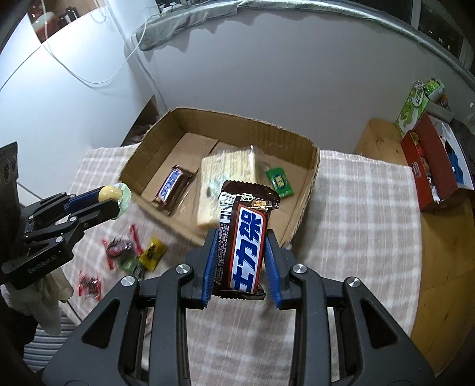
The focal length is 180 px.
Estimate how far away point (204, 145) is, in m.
0.31
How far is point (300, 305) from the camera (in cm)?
6.1
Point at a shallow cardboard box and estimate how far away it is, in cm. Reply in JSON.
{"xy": [185, 134], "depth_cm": 32.9}
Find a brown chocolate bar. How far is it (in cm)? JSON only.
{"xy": [178, 178], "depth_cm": 26.1}
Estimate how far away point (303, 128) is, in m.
0.75
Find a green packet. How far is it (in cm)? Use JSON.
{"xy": [276, 175], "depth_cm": 24.9}
